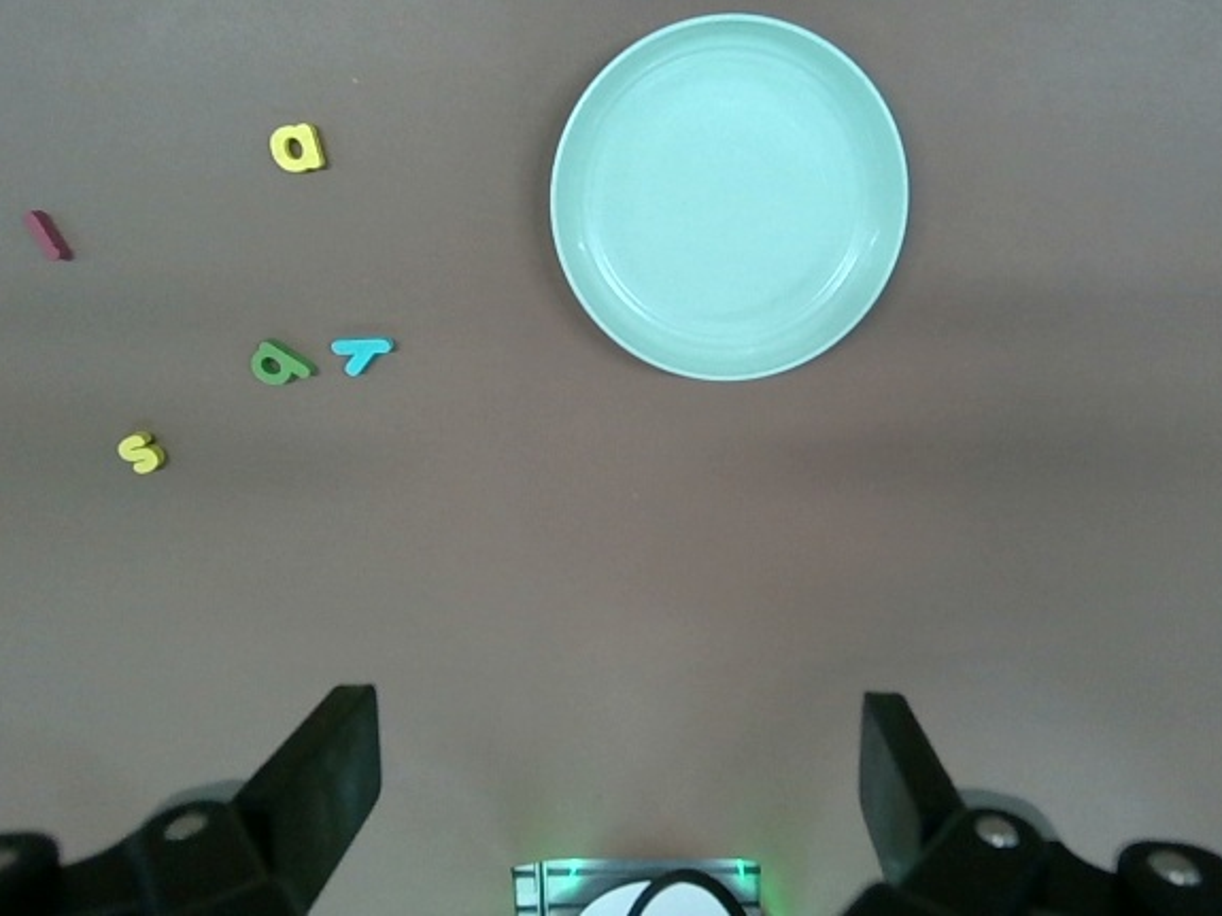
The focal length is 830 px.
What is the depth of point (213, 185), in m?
0.47
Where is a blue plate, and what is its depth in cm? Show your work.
Position in the image: (730, 166)
Opposite edges: (730, 15), (730, 379)
Apparent span = 379 − 15 = 364 px
Real span ≈ 19.8 cm
Depth = focal length × real span ÷ apparent span = 830 × 19.8 ÷ 364 = 45.1 cm
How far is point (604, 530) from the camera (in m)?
0.55
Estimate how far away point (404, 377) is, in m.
0.51
